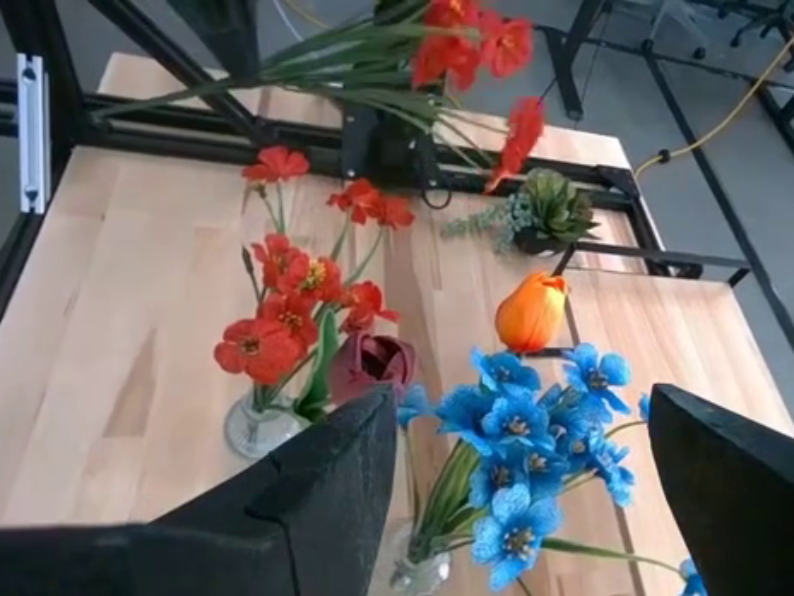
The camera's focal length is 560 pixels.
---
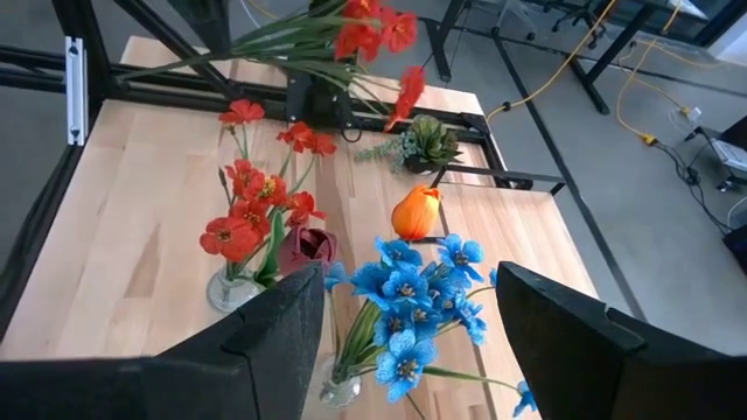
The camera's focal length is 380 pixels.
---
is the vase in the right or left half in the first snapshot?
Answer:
left
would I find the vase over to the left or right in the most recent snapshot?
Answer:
left
